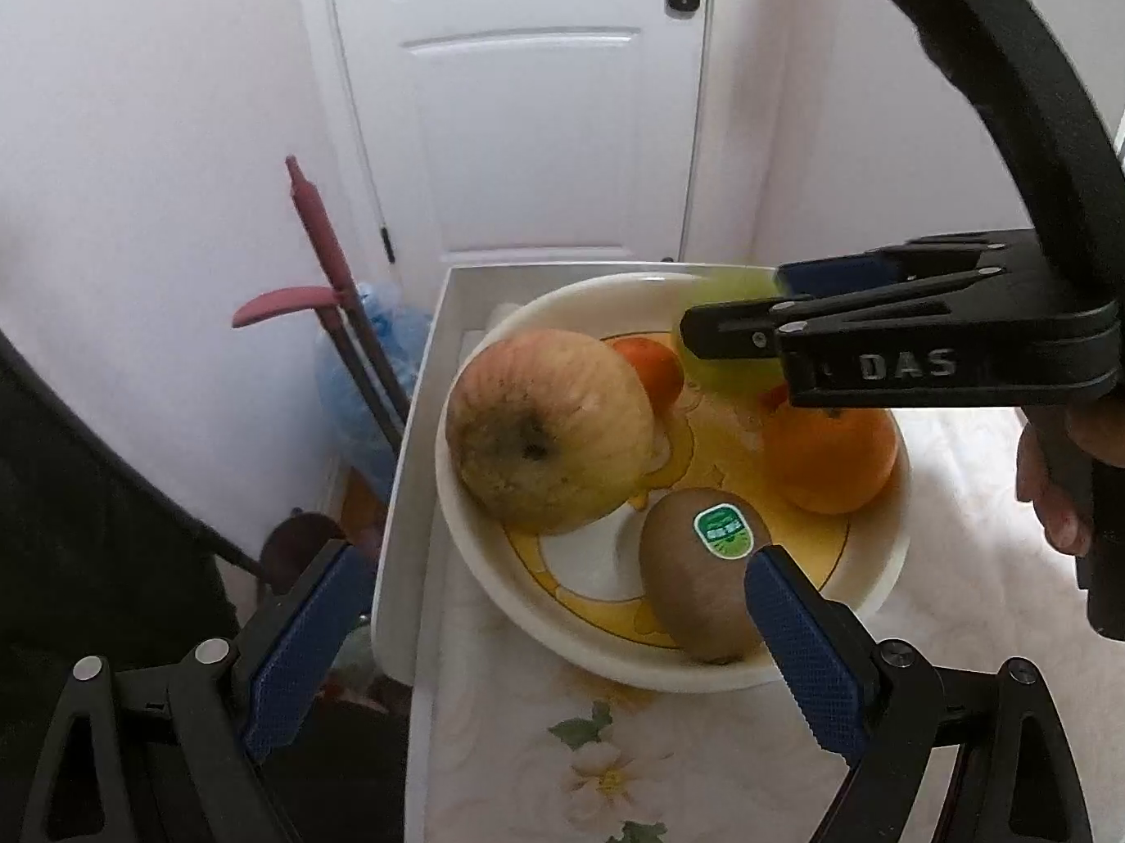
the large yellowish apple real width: 6.6 cm
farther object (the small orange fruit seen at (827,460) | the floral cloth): the small orange fruit
